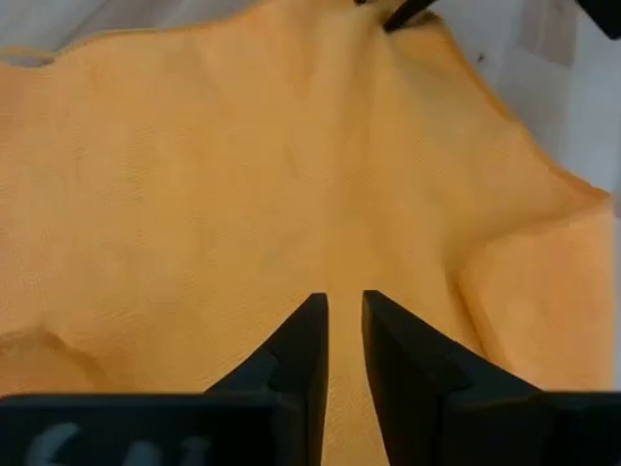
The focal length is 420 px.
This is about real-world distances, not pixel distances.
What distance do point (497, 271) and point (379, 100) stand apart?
4.10 inches

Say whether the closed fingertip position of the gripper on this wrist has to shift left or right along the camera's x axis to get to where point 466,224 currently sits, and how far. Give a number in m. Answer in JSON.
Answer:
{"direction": "right", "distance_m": 0.066}

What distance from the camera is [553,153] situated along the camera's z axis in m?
0.245

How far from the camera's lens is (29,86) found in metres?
0.180

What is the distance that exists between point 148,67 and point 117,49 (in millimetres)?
18

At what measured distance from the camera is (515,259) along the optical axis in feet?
0.623

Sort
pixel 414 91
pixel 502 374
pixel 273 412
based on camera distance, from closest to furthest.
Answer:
pixel 273 412 < pixel 502 374 < pixel 414 91

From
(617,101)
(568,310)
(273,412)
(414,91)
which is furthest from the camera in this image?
(617,101)

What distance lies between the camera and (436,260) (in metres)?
0.190

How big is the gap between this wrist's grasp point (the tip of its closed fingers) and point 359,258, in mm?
75

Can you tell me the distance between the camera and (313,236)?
18.2 centimetres

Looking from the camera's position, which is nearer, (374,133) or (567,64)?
(374,133)

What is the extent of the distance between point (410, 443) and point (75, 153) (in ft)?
0.548

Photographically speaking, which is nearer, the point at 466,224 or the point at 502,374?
the point at 502,374

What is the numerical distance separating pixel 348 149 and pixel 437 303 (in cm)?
8.3

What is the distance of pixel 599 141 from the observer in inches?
10.15

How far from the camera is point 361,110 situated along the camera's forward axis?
0.215 meters

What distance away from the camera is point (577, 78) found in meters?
0.281

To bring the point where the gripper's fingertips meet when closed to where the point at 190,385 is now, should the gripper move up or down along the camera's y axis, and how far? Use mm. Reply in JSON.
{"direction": "down", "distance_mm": 34}

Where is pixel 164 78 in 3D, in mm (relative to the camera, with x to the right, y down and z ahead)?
(-69, -73, 196)

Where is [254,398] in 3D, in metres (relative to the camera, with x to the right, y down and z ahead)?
(-0.005, 0.014, 0.035)

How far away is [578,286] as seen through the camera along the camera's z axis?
18.7cm

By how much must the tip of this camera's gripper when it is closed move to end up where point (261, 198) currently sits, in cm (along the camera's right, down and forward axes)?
(-3.0, -3.5, 7.4)

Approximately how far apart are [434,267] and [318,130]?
0.084 m

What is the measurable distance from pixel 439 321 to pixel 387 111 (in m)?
0.110

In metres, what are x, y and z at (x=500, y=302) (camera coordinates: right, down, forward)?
(0.082, 0.030, 0.182)

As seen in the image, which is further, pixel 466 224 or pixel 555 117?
pixel 555 117
